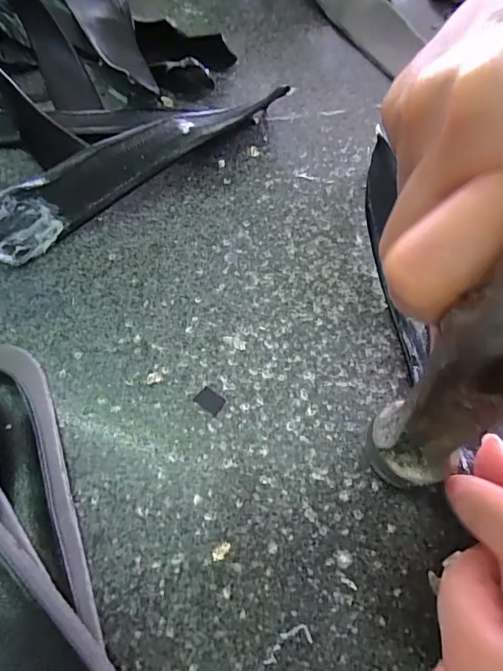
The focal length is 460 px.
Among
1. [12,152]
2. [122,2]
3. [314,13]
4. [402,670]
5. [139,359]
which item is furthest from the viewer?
[314,13]

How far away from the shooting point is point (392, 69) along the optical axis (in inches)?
11.56

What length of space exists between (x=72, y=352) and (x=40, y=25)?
0.726 ft

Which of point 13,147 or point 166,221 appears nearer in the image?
point 166,221

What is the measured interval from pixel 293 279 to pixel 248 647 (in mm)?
138

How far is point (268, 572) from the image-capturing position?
0.143 metres

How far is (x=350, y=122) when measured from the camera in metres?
0.263

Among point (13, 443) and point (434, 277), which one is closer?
point (434, 277)

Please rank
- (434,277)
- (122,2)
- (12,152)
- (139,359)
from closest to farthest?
1. (434,277)
2. (139,359)
3. (12,152)
4. (122,2)

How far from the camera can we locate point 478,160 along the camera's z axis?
0.102 m

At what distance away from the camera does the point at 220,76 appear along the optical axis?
28.4cm

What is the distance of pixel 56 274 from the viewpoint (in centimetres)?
20.3

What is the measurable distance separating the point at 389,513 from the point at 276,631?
0.171 ft

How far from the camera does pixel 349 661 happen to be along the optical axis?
13.1 cm

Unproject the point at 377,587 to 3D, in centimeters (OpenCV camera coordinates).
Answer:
(4.0, 7.9, 14.1)

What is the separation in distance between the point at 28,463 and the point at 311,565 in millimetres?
100

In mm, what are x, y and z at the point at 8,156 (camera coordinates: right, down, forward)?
(-127, -93, 242)

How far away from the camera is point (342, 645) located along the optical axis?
0.133 metres

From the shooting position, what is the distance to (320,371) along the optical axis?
0.589 ft

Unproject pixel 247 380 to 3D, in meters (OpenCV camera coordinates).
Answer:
(-0.002, 0.018, 0.177)

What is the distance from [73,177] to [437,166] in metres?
0.159

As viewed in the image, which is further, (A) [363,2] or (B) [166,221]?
(A) [363,2]

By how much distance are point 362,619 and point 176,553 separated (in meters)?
0.061
